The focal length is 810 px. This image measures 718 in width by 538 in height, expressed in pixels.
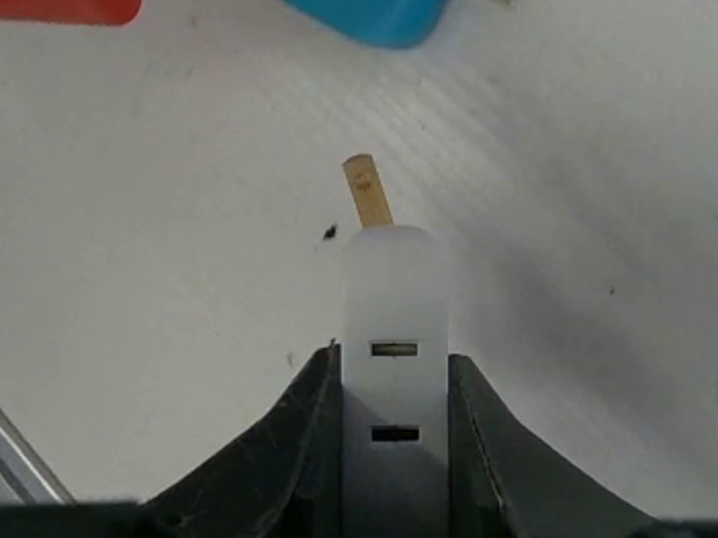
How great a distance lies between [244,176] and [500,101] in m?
0.08

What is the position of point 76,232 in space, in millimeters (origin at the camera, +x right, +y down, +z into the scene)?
(-97, -13, 285)

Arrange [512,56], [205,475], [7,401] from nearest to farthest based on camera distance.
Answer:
[205,475]
[512,56]
[7,401]

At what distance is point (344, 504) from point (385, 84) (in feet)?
0.53

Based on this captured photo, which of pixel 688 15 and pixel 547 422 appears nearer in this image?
pixel 688 15

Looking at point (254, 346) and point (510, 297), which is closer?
point (510, 297)

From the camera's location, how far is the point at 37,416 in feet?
1.02

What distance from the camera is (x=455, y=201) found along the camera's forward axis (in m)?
0.22

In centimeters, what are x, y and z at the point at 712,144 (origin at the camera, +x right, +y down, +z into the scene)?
(8.4, -2.9, 18.5)

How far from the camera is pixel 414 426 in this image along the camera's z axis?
0.12m

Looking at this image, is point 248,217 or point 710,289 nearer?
point 710,289

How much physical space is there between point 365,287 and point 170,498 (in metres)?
0.05

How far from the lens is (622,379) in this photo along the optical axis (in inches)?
8.02

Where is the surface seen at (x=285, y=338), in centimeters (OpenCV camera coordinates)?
(-2.2, 2.2, 25.1)

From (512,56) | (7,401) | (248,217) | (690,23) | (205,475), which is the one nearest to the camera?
(205,475)

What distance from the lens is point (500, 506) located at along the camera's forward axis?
77mm

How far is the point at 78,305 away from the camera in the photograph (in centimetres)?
29.0

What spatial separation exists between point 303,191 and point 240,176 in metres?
0.02

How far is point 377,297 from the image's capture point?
4.83 inches

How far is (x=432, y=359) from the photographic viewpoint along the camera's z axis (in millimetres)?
120

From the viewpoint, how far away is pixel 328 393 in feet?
0.39

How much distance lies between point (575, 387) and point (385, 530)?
108 mm

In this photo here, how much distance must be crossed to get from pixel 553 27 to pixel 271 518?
159 mm
